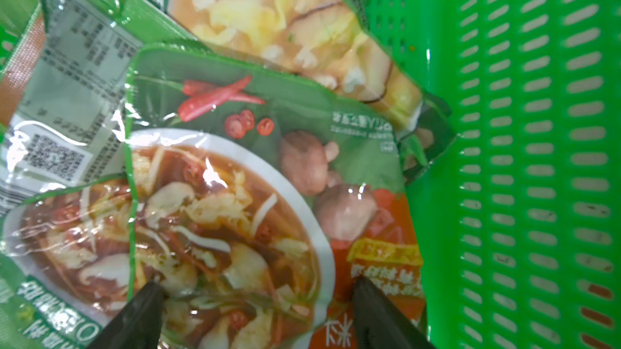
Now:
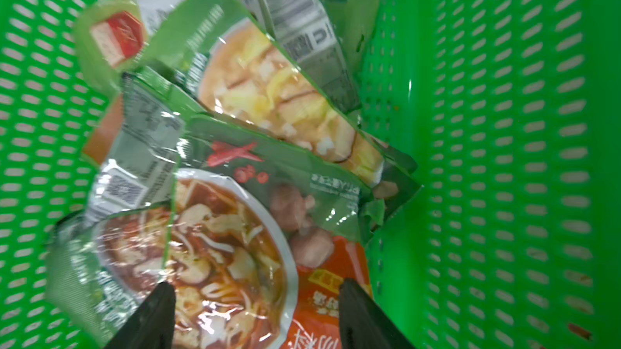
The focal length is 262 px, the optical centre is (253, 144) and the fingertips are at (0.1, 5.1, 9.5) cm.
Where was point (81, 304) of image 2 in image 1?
[2, 329]
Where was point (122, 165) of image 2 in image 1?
[47, 119]
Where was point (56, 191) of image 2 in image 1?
out of view
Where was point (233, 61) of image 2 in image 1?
out of view
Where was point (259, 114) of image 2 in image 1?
[265, 36]
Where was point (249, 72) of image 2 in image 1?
out of view
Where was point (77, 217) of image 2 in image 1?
out of view
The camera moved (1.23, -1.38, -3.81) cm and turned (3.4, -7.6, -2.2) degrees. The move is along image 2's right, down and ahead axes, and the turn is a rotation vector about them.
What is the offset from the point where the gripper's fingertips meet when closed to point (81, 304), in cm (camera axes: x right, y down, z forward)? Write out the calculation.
Same point in image 1: (2, 329)
Lens distortion: small
Without the rotation = (2, 329) rotated by (-3.4, 7.6, 2.2) degrees = (47, 322)
Parallax in x = 47 - 81 = -34 px
Pixels from centre = 47 - 253 = -206 px
Depth = (focal length * move right - pixels from centre * move ahead) / parallax = (262 * 1.23 - (-206) * (-3.81)) / (-34) = (322.26 - 784.86) / (-34) = -462.6 / (-34) = 13.6 cm
Right of the camera ≈ -9.0 cm
Down from the camera ≈ 7.8 cm
From the fingertips = (right, down, depth) - fingertips = (-9.0, 7.8, 13.6) - (0.1, 5.1, 9.5) = (-9.1, 2.7, 4.1) cm
If I closed now, would that point be between the fingertips? no
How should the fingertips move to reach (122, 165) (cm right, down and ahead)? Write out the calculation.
Same point in image 1: (47, 119)
Lens distortion: small
Without the rotation = (47, 119) rotated by (-3.4, 7.6, 2.2) degrees = (100, 130)
Parallax in y = 130 - 165 = -35 px
Pixels from centre = 130 - 144 = -14 px
Depth = (focal length * move down - pixels from centre * move ahead) / parallax = (262 * (-1.38) - (-14) * (-3.81)) / (-35) = (-361.56 - 53.34) / (-35) = -414.9 / (-35) = 11.9 cm
Right of the camera = (x - centre x) * depth / focal length = (122 - 253) * 11.9 / 262 = -6.0 cm
Down from the camera = (y - centre y) * depth / focal length = (165 - 144) * 11.9 / 262 = 1.0 cm
From the fingertips = (right, down, depth) - fingertips = (-6.0, 1.0, 11.9) - (0.1, 5.1, 9.5) = (-6.1, -4.1, 2.4) cm
If I closed now, would that point be between the fingertips? no
